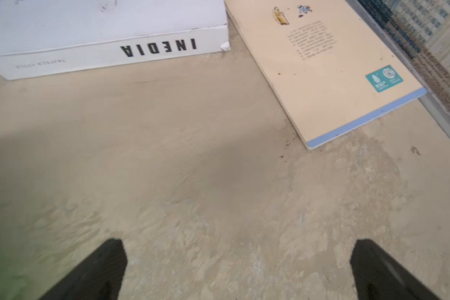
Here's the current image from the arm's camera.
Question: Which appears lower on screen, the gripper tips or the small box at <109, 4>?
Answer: The gripper tips

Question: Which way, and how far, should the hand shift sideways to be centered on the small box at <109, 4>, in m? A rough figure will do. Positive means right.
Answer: -0.16

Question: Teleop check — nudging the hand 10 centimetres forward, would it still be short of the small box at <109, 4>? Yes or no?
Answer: Yes

